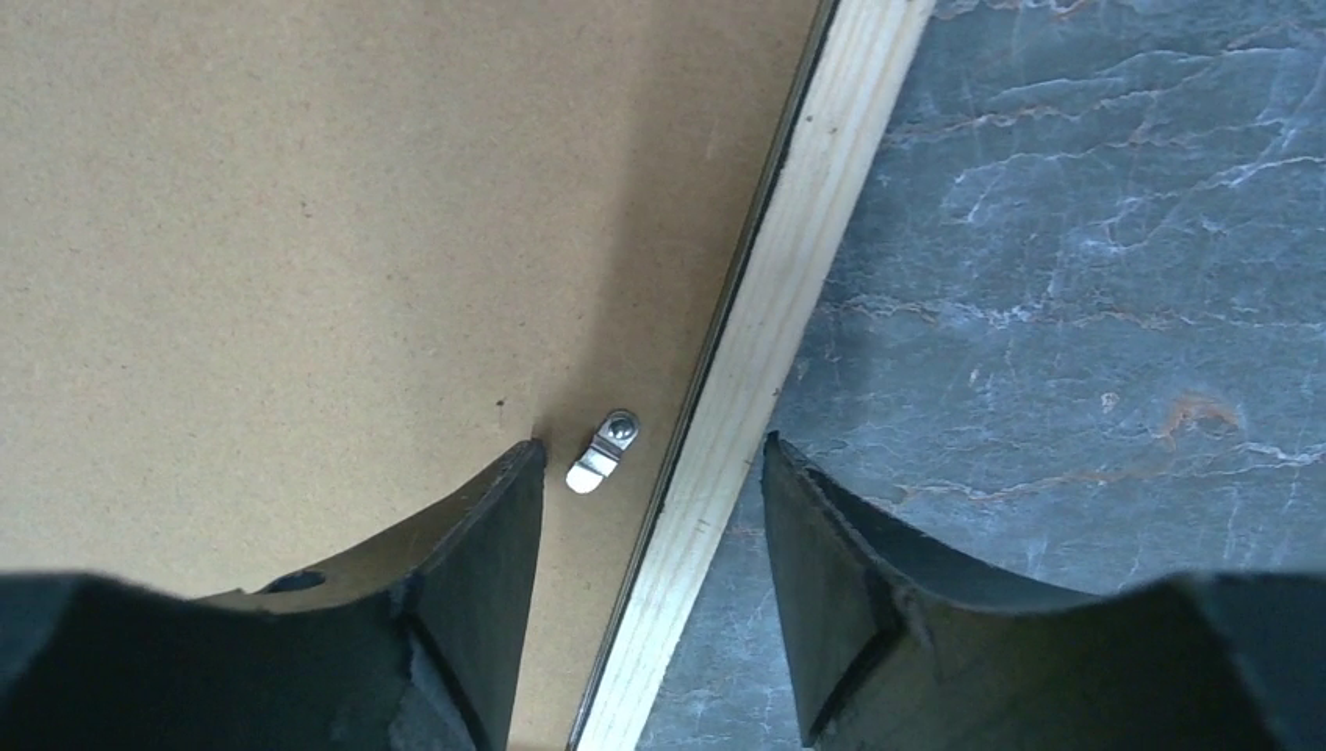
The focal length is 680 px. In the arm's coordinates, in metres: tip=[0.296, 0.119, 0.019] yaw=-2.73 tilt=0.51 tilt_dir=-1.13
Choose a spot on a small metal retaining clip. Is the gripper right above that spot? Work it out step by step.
Small metal retaining clip: at (602, 451)
Going straight down, the gripper lands at: (653, 441)
Offset right in the image ≈ -0.012 m
Offset up in the image ≈ -0.001 m
Image right, in the arm's axes = (cos(yaw), sin(yaw)) = (cos(-2.73), sin(-2.73)) = (-0.916, -0.400)
Image up, in the arm's axes = (-sin(yaw), cos(yaw)) = (0.400, -0.916)
Move = offset right * image right + offset up * image up = -0.012 * (-0.916, -0.400) + (-0.001) * (0.400, -0.916) = (0.011, 0.006) m
New position = tip + move = (0.296, 0.119) + (0.011, 0.006) = (0.307, 0.125) m
Length of the move = sqrt(0.011^2 + 0.006^2) = 0.013 m
Lined up (within 0.02 m)? 0.013 < 0.02, so yes
